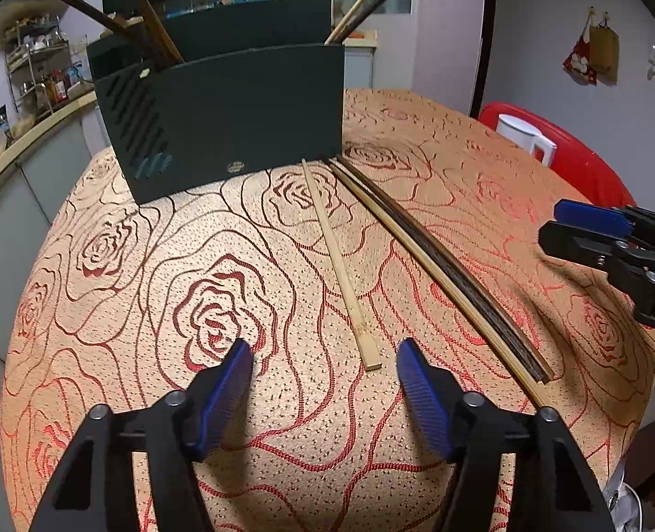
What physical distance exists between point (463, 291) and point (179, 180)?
23.9 cm

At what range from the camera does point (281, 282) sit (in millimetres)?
156

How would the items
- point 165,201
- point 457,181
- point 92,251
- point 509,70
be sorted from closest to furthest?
point 92,251
point 165,201
point 457,181
point 509,70

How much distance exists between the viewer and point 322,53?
0.18 metres

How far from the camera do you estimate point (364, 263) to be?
16.6cm

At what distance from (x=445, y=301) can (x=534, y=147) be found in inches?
27.34

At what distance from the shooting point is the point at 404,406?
0.357 feet

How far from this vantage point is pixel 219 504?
76mm

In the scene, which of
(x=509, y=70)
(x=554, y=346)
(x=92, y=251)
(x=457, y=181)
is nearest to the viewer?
(x=554, y=346)

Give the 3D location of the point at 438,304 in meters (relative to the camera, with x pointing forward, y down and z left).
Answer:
(0.146, 0.021, -0.062)

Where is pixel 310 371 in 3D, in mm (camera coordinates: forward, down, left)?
(121, 48, 7)

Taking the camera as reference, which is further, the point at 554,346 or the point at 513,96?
the point at 513,96

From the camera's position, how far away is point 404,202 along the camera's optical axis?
210 millimetres

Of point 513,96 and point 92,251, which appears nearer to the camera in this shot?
point 92,251

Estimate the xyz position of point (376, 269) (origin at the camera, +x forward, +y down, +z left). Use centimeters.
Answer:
(16.2, 0.2, -2.9)

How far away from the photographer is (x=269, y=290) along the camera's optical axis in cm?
15.1

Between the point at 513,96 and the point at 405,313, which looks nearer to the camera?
the point at 405,313

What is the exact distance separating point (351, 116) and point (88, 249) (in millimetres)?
360

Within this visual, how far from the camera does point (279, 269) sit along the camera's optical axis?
0.532ft

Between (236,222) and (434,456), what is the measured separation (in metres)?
0.19

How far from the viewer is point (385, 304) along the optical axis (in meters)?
0.15

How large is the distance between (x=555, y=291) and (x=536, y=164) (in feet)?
0.88

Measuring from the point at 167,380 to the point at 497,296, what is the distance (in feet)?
0.62
